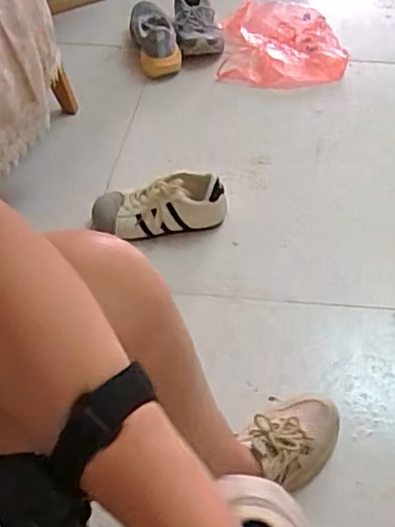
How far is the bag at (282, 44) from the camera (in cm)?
154.2
